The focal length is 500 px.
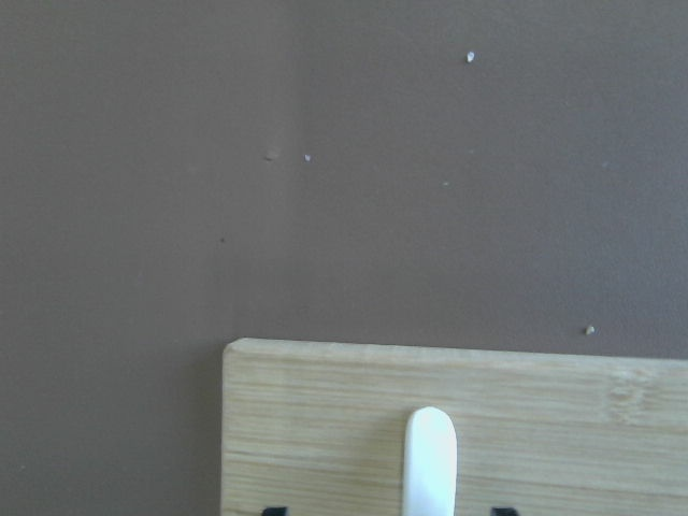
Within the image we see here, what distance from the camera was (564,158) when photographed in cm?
18.4

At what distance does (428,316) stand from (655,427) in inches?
3.29

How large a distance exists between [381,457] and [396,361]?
36mm

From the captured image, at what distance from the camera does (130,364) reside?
0.724 ft

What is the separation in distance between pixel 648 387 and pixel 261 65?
0.187 meters

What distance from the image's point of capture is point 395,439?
18.0 centimetres

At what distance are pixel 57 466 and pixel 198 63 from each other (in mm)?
193

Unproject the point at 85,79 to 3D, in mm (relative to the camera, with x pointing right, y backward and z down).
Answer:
(-116, -221, -79)

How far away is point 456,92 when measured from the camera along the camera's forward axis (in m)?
0.191

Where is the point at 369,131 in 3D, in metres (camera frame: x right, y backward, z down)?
(0.010, -0.198, -0.050)

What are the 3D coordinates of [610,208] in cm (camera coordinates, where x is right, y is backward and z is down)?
(9.7, -18.2, -1.8)

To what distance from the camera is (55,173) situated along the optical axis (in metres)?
0.225

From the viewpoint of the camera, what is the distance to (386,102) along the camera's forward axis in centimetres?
19.6

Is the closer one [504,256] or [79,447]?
[504,256]

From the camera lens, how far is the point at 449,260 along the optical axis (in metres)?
0.193

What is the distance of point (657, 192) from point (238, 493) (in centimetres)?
19.2

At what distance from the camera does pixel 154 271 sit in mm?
217

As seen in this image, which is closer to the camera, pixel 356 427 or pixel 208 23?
pixel 356 427

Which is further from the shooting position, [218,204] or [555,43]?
[218,204]

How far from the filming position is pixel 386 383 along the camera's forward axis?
0.593 ft

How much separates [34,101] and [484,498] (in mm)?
252
